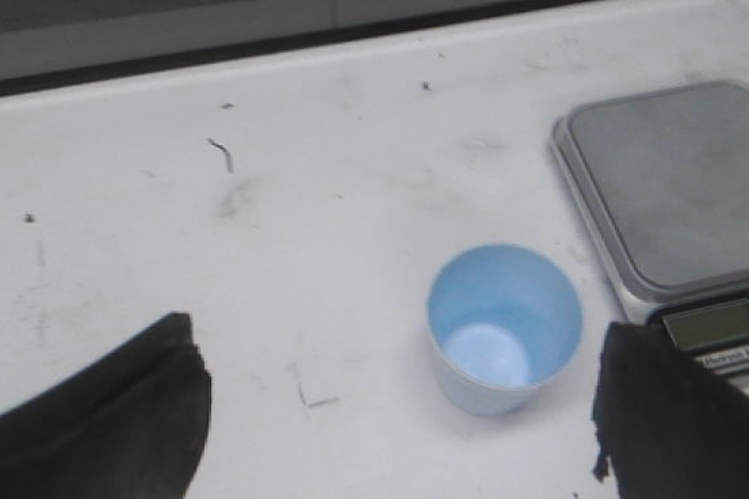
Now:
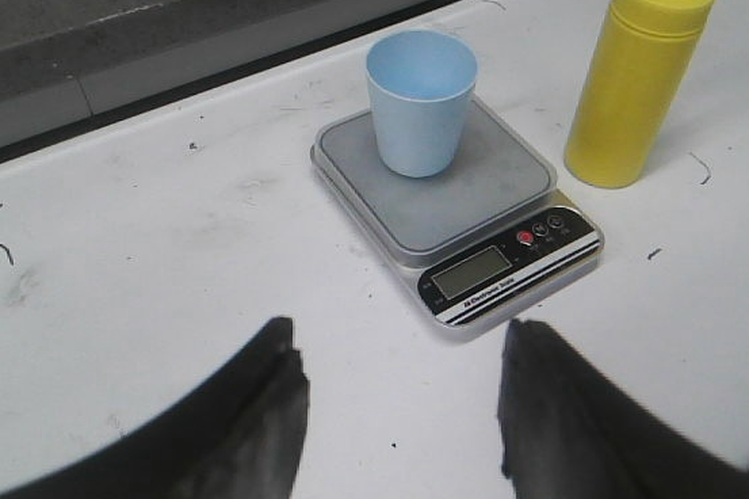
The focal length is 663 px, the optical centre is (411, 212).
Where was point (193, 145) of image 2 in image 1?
[426, 86]
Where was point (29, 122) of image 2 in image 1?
[275, 24]
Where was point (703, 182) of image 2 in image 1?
out of view
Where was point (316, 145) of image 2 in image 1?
[563, 123]
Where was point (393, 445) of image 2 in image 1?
[574, 495]
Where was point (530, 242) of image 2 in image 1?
out of view
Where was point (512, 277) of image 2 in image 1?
out of view
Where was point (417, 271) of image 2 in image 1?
[647, 306]
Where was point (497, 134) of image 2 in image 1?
out of view
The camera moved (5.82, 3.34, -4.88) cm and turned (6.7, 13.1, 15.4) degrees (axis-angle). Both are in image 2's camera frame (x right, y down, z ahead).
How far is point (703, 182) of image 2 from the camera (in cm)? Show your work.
Match in image 1: out of view, so can't triangulate
Estimated depth ≈ 54.2 cm
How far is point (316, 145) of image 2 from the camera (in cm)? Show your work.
Match in image 1: (563, 123)
Lens distortion: small
Corrected for the turn = (563, 123) rotated by (-6.7, -13.1, -15.4) degrees = (392, 186)
Disparity in x = 392 - 316 = 76 px
Pixels from centre = 392 - 411 = -19 px
Depth = (focal length × move right - pixels from centre × move ahead) / disparity = (663 × 5.82 - (-19) × (-4.88)) / 76 = (3858.66 - 92.72) / 76 = 3765.94 / 76 = 49.6 cm
